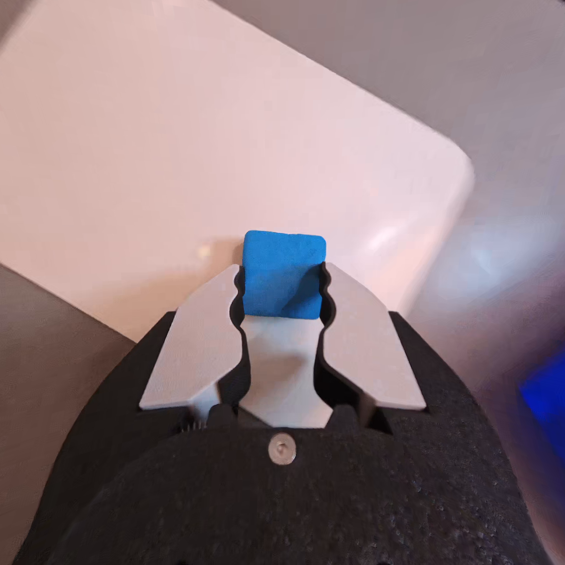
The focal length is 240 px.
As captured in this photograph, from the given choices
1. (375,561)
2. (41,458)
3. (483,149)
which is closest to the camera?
(375,561)

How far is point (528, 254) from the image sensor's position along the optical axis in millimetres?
169

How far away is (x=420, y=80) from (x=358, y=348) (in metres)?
0.209

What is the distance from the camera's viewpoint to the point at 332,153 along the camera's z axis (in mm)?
168

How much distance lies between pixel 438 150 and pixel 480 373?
6.29 inches

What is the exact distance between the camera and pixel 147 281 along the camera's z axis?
6.23 inches

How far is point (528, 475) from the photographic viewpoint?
160mm

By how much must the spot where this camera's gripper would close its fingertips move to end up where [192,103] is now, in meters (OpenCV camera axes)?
(-0.063, -0.117, 0.022)

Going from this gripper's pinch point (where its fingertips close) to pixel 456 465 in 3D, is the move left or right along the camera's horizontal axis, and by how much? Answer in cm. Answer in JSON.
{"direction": "right", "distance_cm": 3.7}

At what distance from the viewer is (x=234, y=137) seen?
6.53 inches

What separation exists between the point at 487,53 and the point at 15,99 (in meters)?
0.338

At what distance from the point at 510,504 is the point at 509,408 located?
0.551 ft

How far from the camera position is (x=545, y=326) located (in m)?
0.167

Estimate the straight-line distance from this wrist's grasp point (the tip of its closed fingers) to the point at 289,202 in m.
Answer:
0.052

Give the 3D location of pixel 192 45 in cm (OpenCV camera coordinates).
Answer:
(-6.4, -16.8, 16.9)

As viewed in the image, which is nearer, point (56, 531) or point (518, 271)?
point (56, 531)

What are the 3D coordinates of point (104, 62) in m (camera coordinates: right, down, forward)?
(-0.124, -0.154, 0.165)

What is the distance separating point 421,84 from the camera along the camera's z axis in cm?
17.4

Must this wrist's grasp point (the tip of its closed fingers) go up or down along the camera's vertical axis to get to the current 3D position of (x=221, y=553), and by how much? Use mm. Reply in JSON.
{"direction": "down", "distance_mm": 51}

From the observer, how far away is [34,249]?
0.156 metres

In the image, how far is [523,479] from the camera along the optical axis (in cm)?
16.0

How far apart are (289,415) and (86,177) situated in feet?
0.689

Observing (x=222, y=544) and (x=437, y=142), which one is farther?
(x=437, y=142)

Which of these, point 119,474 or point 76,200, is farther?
point 76,200

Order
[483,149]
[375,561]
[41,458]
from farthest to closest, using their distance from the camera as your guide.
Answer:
[483,149] > [41,458] > [375,561]

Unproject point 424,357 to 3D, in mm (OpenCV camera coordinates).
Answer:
(44, 23, 74)

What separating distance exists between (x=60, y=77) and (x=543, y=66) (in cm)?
34.9
